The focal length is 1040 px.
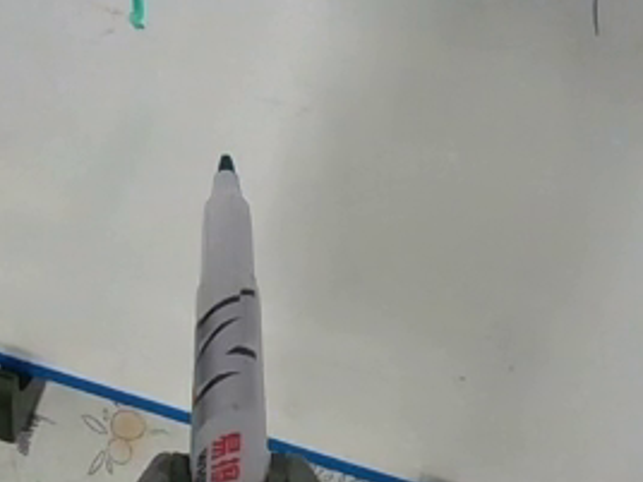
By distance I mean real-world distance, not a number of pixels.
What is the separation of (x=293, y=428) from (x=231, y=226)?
18.2 centimetres

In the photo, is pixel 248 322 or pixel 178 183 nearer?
pixel 248 322

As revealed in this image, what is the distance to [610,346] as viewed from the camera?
0.28 meters

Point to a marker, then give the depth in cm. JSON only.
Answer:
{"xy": [226, 312], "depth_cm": 15.1}

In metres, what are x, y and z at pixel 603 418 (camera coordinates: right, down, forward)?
(0.078, 0.050, 0.292)

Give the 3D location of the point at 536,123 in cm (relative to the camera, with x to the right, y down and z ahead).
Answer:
(4.7, -2.6, 24.1)

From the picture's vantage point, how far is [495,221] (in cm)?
26.1

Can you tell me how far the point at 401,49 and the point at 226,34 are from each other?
0.04 m

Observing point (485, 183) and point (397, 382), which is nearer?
point (485, 183)

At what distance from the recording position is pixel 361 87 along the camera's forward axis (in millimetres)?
249

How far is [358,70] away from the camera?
0.805 ft

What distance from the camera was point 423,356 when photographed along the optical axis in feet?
0.97

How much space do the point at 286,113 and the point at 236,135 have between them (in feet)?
0.05

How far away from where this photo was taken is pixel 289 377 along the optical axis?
0.32 meters

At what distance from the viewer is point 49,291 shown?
32.6 cm

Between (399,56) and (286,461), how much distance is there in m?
0.13

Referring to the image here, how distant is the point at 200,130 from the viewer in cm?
26.9

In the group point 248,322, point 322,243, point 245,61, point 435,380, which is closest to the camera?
point 248,322
